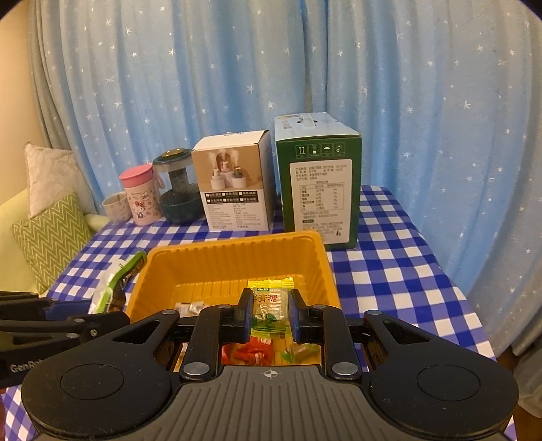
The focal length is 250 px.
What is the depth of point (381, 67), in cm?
49.0
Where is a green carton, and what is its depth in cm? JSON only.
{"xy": [318, 152], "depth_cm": 34.5}
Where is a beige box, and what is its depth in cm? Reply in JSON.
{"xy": [232, 164], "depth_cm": 45.0}
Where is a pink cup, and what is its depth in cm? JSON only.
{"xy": [138, 179], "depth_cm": 54.5}
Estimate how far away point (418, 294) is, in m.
0.333
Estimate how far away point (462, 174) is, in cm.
55.2
